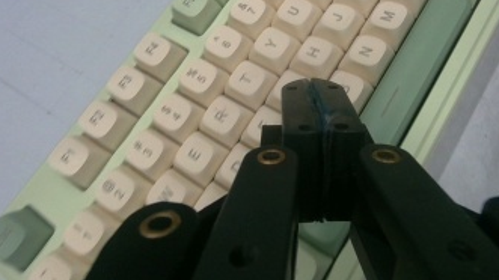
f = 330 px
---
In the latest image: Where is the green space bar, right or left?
Right.
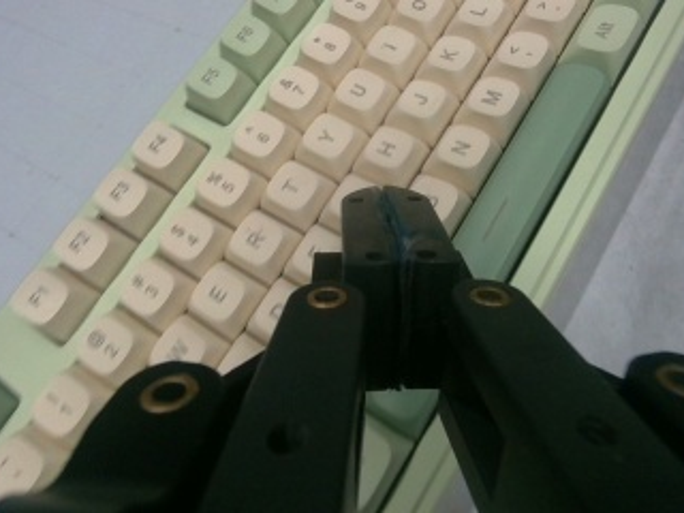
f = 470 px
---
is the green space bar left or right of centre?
Right.
